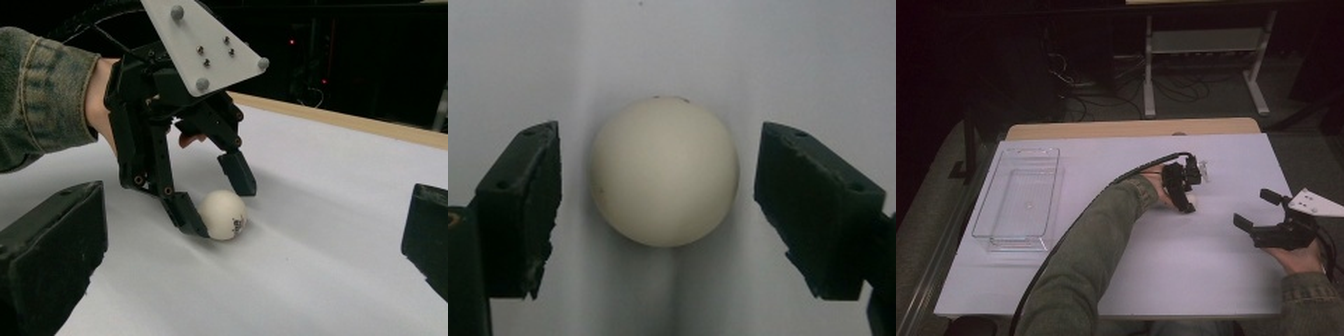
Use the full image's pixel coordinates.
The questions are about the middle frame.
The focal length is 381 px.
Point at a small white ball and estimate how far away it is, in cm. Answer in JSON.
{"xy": [664, 172], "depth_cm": 8.7}
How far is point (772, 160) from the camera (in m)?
0.09
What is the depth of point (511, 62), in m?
0.13
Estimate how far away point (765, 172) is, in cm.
9.1
